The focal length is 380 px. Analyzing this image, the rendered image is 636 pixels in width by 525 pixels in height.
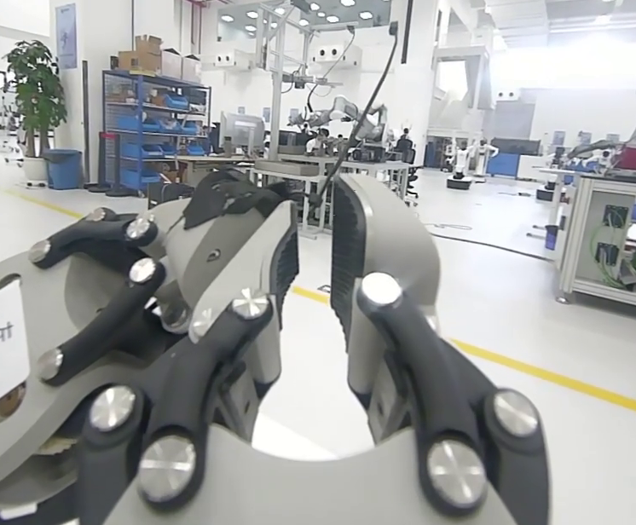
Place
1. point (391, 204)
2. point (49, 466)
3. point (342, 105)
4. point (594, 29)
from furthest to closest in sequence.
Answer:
point (594, 29), point (342, 105), point (49, 466), point (391, 204)

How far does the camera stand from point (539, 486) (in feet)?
0.217

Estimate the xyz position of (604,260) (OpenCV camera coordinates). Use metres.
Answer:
(2.032, -0.046, 2.738)

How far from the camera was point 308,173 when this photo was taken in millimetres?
4073

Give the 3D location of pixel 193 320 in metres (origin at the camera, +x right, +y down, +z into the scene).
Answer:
(-0.027, 0.011, 0.084)

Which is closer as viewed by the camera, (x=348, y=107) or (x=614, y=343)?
(x=614, y=343)

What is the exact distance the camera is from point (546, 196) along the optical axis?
632.3 centimetres

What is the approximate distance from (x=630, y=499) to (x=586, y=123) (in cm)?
627.3

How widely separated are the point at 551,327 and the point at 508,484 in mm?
2793

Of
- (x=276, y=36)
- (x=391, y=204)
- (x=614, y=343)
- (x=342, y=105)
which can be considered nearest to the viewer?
(x=391, y=204)

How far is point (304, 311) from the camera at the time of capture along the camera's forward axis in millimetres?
2489

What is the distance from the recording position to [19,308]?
0.123 m

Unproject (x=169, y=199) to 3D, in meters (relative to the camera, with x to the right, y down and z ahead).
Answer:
(-1.460, -0.654, 3.654)

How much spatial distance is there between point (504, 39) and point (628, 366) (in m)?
6.408

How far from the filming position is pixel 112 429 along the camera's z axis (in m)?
0.070

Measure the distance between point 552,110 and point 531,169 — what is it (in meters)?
1.018

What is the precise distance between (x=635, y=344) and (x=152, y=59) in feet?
16.239

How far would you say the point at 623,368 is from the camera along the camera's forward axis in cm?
208.6

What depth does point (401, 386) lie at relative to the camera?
0.259 ft

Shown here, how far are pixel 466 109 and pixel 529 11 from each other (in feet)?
6.140

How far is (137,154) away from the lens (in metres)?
4.332

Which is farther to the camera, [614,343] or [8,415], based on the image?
[614,343]

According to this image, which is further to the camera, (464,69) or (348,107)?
(464,69)
